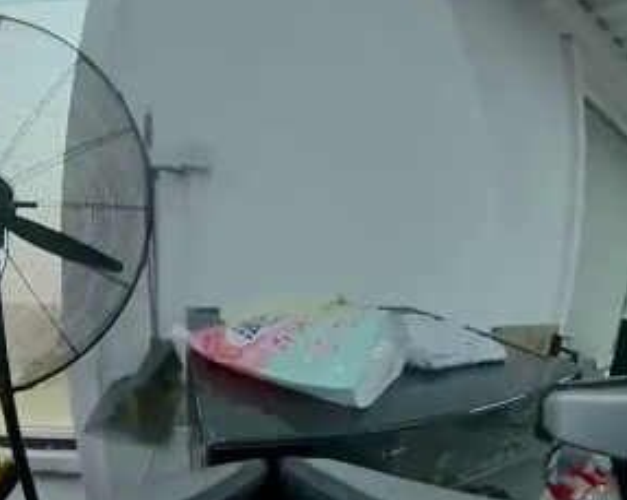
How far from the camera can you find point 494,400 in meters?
0.345

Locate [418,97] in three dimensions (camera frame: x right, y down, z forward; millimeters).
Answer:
(386, -560, 1178)

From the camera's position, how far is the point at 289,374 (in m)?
0.308

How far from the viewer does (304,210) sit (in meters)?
1.023

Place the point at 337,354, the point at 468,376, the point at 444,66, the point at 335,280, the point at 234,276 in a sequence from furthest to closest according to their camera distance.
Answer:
the point at 444,66, the point at 335,280, the point at 234,276, the point at 468,376, the point at 337,354

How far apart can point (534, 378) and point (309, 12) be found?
115.2 cm

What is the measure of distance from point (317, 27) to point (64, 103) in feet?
2.601

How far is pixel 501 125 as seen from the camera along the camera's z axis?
1.383m

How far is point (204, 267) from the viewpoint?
905mm

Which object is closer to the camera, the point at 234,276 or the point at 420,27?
the point at 234,276

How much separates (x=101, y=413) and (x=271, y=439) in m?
0.702

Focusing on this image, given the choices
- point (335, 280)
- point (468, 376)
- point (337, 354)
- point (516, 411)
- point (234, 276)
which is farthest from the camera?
point (335, 280)

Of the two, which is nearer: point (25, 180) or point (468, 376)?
point (468, 376)

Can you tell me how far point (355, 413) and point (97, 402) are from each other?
84.5 cm

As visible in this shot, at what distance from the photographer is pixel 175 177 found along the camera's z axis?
0.862 meters

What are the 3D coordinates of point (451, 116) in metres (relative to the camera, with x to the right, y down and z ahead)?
(0.536, -0.522, 1.250)

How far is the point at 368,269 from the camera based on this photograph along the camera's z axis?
1.128 m

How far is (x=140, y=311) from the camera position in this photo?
79.8 centimetres

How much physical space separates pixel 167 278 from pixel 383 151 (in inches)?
31.79

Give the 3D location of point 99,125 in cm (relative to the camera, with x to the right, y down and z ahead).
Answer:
(-46.9, -30.0, 64.5)

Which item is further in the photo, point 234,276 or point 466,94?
point 466,94

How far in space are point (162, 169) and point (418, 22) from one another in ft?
3.570

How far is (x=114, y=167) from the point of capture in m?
0.676
